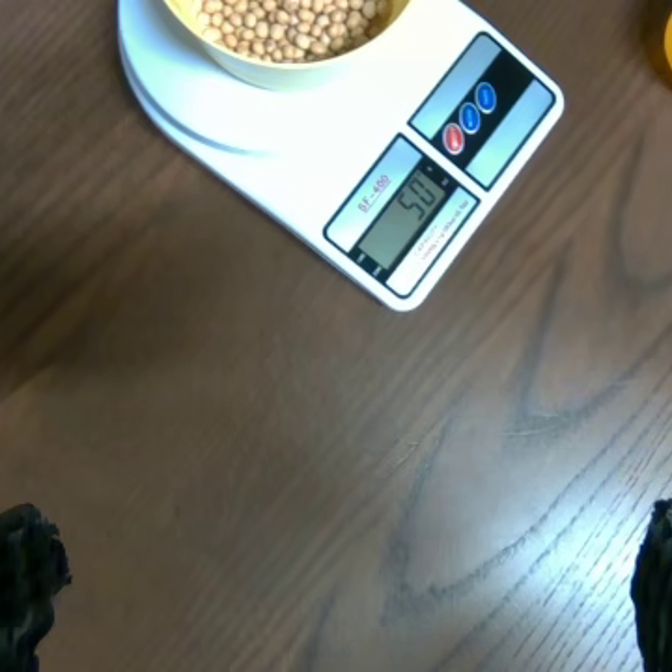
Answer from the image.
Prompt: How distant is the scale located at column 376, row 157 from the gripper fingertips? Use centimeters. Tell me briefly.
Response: About 24.6 cm straight-line.

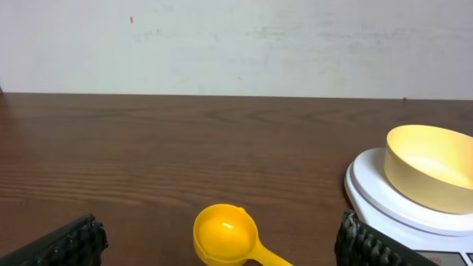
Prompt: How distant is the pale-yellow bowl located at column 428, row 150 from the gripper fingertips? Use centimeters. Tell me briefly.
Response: About 34.3 cm straight-line.

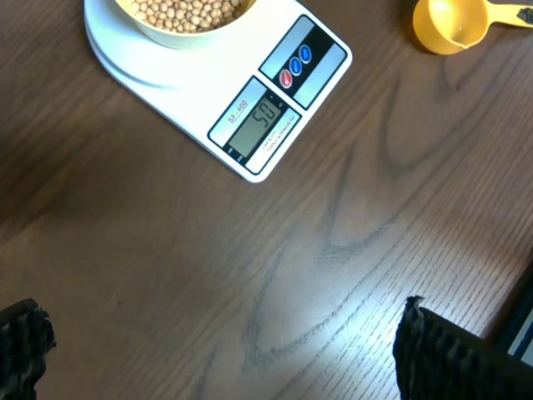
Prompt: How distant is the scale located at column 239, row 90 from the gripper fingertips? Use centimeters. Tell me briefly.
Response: About 24.6 cm straight-line.

